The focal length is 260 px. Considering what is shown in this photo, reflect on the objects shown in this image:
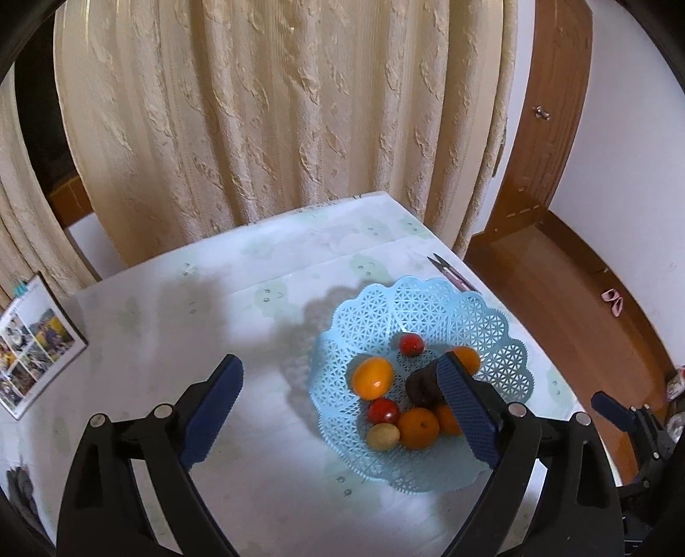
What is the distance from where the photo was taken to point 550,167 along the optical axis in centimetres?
128.2

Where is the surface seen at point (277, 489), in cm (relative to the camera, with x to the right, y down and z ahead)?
(-5.7, 18.7, 18.1)

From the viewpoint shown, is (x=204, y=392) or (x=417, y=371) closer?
(x=204, y=392)

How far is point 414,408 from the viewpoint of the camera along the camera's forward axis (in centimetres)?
20.9

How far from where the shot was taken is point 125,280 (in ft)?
1.054

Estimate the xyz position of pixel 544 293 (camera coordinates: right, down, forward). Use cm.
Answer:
(128.4, 6.5, 128.9)

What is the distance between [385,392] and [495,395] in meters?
0.164

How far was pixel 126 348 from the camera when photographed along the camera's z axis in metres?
0.265

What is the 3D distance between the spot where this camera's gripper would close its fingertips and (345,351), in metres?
0.125

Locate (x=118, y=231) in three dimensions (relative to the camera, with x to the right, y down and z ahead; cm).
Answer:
(-50.0, -11.8, 43.0)

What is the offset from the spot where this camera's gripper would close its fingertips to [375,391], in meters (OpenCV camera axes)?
(0.032, 0.063, 0.091)

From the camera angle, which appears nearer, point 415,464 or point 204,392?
point 204,392

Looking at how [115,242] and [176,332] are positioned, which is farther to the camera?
[115,242]

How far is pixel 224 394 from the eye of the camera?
0.288 ft

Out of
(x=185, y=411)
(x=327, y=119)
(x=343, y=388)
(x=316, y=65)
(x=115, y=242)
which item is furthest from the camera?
(x=327, y=119)

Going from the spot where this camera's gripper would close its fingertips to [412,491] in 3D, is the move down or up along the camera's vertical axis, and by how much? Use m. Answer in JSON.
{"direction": "down", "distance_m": 0.114}

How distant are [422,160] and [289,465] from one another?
77.3cm

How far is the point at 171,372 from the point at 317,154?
1.639ft

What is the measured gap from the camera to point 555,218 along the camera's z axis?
5.328 ft

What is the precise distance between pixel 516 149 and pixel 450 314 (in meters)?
1.315

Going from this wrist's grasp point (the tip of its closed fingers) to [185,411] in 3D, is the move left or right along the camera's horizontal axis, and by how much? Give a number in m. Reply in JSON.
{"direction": "left", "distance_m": 0.049}

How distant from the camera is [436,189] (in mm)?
831

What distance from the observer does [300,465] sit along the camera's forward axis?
0.650 feet

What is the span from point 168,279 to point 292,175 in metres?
0.392

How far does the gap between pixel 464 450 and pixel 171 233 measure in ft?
2.303

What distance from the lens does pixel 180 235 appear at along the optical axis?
0.559 meters

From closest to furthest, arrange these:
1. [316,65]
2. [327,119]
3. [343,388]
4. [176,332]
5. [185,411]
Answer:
[185,411], [343,388], [176,332], [316,65], [327,119]
